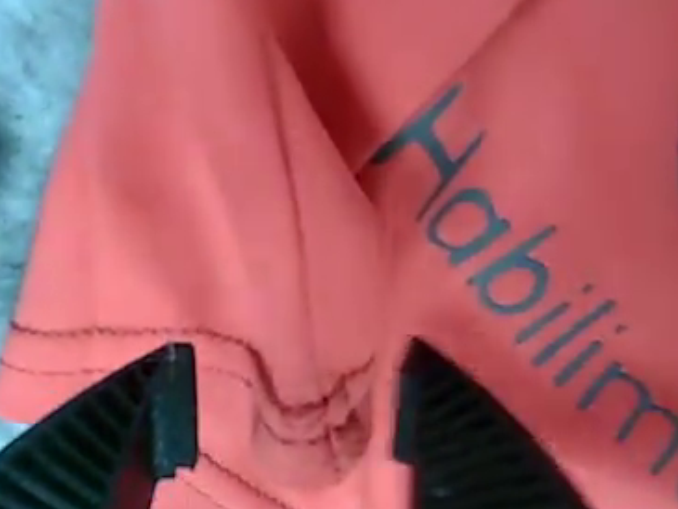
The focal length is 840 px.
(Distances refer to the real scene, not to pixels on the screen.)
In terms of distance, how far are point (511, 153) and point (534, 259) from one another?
1.9 centimetres

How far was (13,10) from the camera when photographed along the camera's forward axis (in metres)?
0.12

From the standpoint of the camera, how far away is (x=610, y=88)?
133 mm

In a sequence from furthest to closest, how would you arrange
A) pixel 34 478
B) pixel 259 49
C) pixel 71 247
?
pixel 71 247 → pixel 259 49 → pixel 34 478

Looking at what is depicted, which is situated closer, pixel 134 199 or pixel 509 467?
pixel 509 467

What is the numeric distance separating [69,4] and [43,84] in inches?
0.52

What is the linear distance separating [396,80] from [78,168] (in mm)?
51

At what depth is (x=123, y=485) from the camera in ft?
0.33

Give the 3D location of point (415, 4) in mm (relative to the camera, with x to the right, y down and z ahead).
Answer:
(11, -36, 123)

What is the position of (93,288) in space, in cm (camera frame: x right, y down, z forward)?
(-4.2, 0.6, 14.0)

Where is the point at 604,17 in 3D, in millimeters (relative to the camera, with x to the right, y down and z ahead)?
(38, -34, 128)

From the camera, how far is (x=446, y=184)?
137 millimetres

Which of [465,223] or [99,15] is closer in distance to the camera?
[99,15]

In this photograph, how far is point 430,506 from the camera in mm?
97

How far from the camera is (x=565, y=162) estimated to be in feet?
0.45

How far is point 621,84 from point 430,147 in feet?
0.10

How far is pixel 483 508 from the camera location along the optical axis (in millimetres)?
97

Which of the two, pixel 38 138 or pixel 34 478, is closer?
pixel 34 478

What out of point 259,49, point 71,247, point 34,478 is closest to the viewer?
point 34,478

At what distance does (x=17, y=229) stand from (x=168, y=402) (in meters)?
0.04

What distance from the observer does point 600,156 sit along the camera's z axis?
0.14 meters

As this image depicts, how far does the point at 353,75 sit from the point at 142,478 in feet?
0.21

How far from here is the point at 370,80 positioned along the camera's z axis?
127 millimetres
